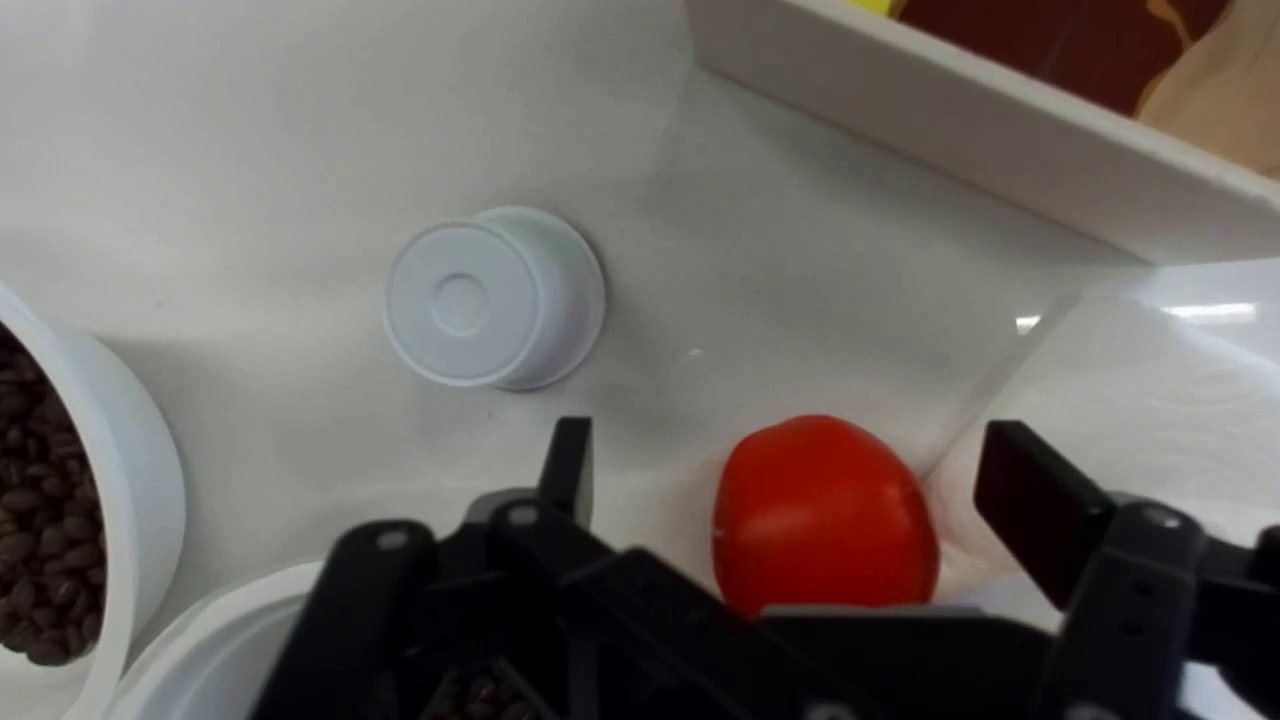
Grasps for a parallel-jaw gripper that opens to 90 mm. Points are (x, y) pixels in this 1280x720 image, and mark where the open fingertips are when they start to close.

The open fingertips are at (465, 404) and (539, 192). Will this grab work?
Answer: Yes

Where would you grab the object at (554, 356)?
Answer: [[505, 415], [526, 189]]

